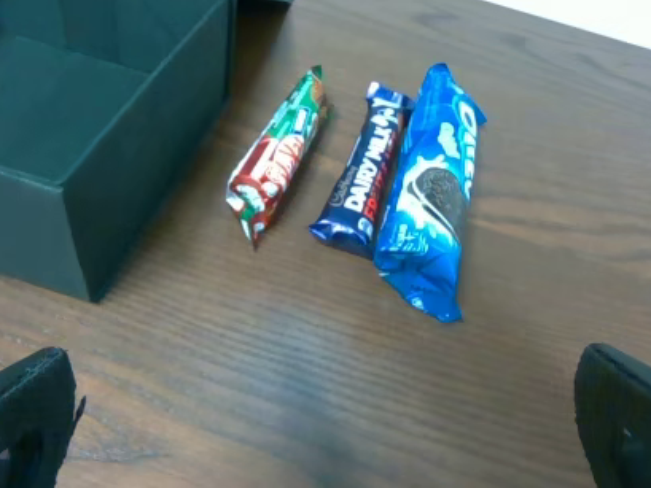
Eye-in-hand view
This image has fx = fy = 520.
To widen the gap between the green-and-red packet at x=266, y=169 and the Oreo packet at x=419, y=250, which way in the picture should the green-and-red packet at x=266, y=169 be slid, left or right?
left
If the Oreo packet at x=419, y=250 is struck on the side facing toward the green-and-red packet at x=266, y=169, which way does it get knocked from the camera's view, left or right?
right
